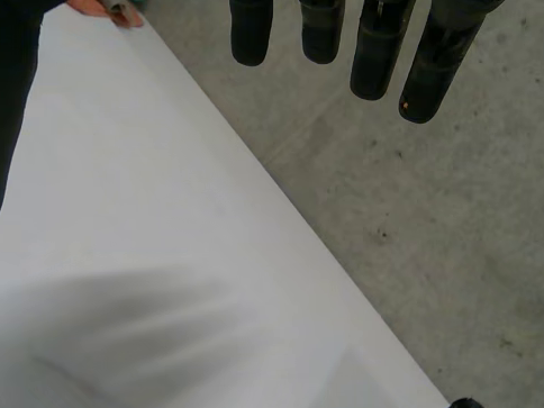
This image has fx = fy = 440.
Give the depth of pixel (x=495, y=236) relative to the camera. Tell me briefly. -> The range from the camera to pixel (x=495, y=236) is 58.8 cm.
Pixel (x=191, y=355) is how far from the camera? Tell me briefly. -> Pixel (x=191, y=355) appears at a camera distance of 27.0 cm.
What depth would a depth sensor at the camera report for pixel (x=24, y=205)? Tell me briefly. -> Pixel (x=24, y=205) sits 24.9 cm from the camera.
